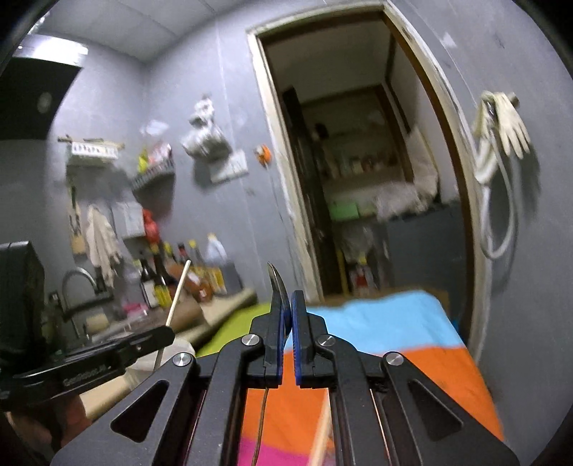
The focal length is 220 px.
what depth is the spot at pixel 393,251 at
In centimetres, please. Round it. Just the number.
103
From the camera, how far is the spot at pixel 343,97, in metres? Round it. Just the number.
1.78
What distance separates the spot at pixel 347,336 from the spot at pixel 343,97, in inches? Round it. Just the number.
85
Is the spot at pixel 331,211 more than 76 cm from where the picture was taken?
Yes.
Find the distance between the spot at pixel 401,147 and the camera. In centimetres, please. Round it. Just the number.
165
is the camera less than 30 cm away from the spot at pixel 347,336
No.
